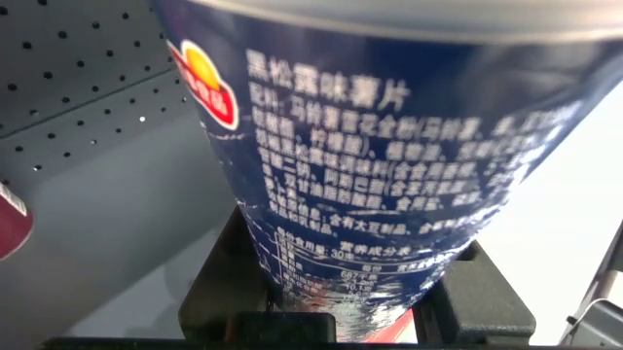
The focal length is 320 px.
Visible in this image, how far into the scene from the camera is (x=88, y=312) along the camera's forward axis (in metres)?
0.222

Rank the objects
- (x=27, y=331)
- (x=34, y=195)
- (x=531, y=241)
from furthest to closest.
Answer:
(x=531, y=241) > (x=34, y=195) > (x=27, y=331)

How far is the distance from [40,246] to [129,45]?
0.183 meters

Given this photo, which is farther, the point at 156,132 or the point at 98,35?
the point at 156,132

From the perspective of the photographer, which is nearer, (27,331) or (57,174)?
(27,331)

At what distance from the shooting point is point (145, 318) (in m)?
0.223

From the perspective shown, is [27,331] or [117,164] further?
[117,164]

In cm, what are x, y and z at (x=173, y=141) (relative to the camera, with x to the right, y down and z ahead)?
(-14.3, -3.7, 32.8)

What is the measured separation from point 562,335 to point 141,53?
0.565 m

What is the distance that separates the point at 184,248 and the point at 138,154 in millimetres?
118

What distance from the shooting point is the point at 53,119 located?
270 mm

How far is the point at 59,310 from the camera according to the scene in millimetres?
221

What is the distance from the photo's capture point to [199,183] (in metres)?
0.298

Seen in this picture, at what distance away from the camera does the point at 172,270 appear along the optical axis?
0.246 metres

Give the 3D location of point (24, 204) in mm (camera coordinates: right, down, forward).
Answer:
(-234, 22, 257)

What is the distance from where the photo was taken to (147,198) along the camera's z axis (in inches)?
11.12

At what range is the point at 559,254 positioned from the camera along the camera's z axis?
1.448 feet

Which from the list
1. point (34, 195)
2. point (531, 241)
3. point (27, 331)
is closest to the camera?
point (27, 331)

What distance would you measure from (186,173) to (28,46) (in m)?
0.148

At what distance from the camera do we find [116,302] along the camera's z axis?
0.228 meters

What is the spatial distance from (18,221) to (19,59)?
4.83 inches

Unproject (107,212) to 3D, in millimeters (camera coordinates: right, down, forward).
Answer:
(-175, 30, 270)

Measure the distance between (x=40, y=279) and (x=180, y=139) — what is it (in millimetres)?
165
